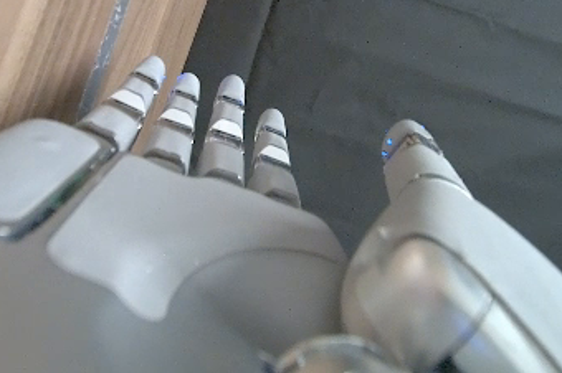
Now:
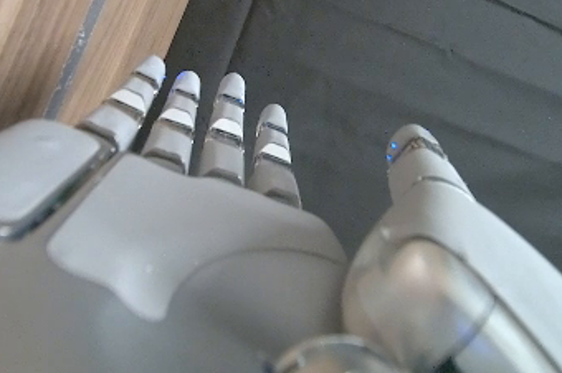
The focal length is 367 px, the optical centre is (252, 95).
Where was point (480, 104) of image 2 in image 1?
[526, 76]
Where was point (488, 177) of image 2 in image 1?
[535, 152]
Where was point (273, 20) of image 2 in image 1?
[301, 0]
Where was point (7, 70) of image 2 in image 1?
[47, 41]
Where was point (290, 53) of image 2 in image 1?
[320, 33]
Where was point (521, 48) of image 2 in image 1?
out of view
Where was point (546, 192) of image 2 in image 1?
out of view
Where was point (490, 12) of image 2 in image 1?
out of view
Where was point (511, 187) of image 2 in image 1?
out of view
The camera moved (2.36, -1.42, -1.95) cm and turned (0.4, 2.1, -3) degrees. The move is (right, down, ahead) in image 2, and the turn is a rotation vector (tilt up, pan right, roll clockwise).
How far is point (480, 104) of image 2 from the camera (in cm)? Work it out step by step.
Same point in image 1: (526, 76)
Lens distortion: small
Corrected for the turn = (526, 76) rotated by (-0.4, -2.1, 3) degrees = (506, 93)
Disparity in x = 506 - 480 = 26 px
Pixels from centre = 506 - 252 = 254 px
Depth = (focal length * move right - pixels from centre * move ahead) / disparity = (367 * 2.36 - 254 * (-1.95)) / 26 = (866.12 - (-495.3)) / 26 = 1361.42 / 26 = 52.4 cm
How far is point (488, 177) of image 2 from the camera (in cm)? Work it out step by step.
Same point in image 1: (535, 152)
Lens distortion: small, but non-square pixels can throw off triangulation
Depth by eye ≈ 52.5 cm
